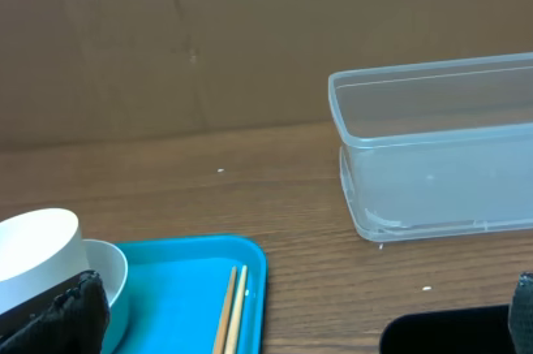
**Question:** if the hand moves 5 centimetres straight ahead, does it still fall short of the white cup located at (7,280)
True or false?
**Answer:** true

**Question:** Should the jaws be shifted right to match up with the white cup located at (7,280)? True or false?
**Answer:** false

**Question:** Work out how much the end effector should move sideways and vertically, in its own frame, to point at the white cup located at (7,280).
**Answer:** 17.6 centimetres to the left, 10.6 centimetres down

